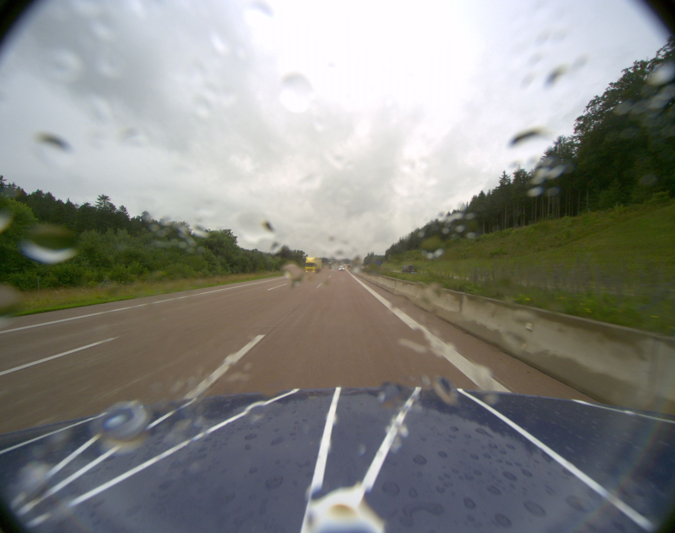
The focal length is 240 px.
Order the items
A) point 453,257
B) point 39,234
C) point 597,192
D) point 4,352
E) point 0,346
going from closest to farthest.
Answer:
point 4,352
point 0,346
point 39,234
point 597,192
point 453,257

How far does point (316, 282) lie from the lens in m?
25.1

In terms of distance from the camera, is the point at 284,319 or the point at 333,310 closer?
the point at 284,319

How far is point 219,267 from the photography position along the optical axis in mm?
49054

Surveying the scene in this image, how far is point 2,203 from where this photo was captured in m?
21.5

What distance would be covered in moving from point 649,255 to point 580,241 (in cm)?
1350

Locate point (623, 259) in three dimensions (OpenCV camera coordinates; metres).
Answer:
(30.32, -1.05, 25.21)

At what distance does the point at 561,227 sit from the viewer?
45.0 metres

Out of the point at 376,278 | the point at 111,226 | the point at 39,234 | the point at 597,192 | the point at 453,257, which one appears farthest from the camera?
the point at 111,226

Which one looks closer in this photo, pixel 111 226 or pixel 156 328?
pixel 156 328

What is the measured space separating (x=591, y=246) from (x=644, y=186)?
23.0m

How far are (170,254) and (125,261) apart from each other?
9166mm

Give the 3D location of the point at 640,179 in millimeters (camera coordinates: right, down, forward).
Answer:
(52194, -15496, 41042)

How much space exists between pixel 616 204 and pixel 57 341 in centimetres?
7288

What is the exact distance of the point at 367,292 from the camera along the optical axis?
46.9ft

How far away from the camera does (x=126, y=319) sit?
330 inches

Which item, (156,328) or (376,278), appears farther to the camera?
(376,278)

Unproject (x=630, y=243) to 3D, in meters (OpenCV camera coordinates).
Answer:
(34.16, -2.98, 27.78)

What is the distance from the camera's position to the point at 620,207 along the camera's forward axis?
37568mm

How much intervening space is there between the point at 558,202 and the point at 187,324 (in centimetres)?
9716

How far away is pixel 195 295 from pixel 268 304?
7.96 metres

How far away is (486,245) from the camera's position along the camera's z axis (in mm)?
64435

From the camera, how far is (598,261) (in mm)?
27183
